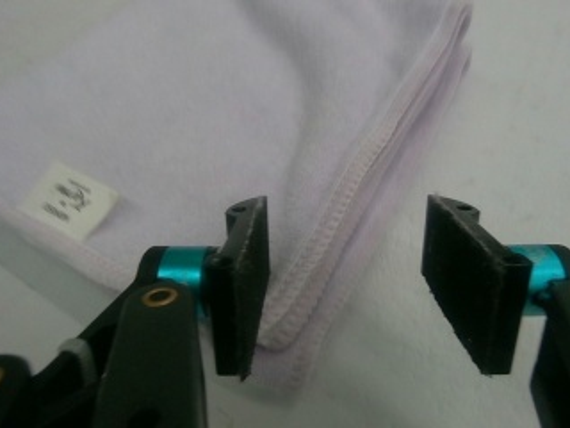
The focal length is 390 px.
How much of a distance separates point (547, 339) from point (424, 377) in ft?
0.203

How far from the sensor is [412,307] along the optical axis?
0.435ft

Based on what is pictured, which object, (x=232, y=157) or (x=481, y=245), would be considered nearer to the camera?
(x=481, y=245)

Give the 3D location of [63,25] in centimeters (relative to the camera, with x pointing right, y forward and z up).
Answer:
(-15.0, 27.0, 12.8)

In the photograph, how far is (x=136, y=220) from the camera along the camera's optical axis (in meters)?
0.163

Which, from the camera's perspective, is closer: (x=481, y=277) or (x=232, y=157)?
(x=481, y=277)

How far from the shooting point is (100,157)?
0.186 meters

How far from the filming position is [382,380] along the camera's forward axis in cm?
12.0

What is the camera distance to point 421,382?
118 millimetres

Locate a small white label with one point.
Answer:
(70, 198)

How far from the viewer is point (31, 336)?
5.56 inches

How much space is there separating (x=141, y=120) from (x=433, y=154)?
142 mm

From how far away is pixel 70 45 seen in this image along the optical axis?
0.250m

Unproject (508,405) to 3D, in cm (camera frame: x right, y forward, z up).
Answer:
(6.7, 11.2, -5.8)

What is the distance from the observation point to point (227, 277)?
6.9 centimetres

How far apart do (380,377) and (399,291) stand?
31 millimetres

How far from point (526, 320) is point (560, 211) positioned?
0.062 metres

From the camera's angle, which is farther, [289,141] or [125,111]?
[125,111]
